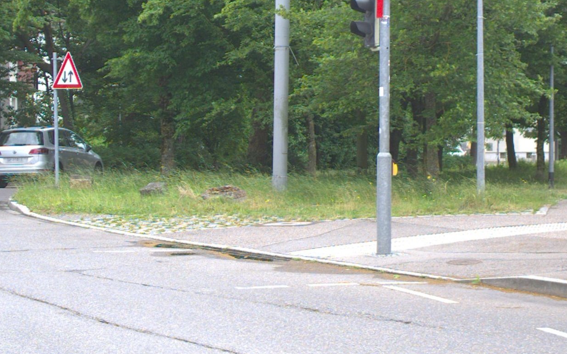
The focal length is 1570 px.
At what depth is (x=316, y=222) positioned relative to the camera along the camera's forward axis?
2136 cm

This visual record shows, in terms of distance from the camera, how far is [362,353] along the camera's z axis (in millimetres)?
10387

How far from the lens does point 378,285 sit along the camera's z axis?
48.1 ft

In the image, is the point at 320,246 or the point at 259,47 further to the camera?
the point at 259,47

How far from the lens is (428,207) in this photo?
891 inches

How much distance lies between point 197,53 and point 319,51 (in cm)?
309

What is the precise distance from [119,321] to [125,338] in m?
0.89

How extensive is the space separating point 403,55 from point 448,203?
14.6ft

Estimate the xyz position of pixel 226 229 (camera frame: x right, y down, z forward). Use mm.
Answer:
(-756, 694, 20886)

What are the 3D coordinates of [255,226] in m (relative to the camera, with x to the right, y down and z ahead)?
(-0.37, 0.66, 20.91)

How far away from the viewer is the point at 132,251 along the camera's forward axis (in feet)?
59.9

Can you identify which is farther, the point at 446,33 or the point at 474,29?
the point at 474,29

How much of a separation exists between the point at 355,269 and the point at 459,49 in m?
10.3

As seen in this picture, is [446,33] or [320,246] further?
[446,33]

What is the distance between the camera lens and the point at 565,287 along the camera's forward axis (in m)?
13.8

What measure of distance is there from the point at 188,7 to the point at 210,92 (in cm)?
213

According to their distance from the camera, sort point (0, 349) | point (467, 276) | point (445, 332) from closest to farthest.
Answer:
point (0, 349), point (445, 332), point (467, 276)

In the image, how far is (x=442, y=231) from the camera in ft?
63.6

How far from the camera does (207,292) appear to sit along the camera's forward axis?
13.9 metres

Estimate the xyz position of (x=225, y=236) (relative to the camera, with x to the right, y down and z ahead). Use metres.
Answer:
(-0.74, 0.75, 19.95)

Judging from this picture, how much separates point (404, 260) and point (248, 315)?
4732mm

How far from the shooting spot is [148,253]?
1822 centimetres

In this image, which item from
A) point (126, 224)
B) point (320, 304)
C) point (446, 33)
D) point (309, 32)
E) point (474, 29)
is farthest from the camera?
point (309, 32)
